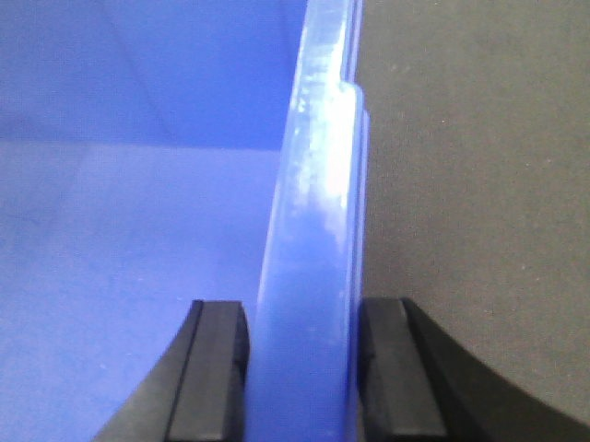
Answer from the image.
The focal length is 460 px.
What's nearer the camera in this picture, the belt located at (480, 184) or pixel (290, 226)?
The closer one is pixel (290, 226).
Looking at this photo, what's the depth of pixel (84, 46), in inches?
10.6 in or so.
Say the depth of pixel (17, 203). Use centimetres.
Its depth is about 33.8 cm.
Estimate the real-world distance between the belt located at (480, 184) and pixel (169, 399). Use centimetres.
Close to 48.3 cm.
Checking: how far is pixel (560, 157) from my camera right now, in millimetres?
Estimated at 513 mm.
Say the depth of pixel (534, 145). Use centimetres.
Somewhere near 52.5 cm.
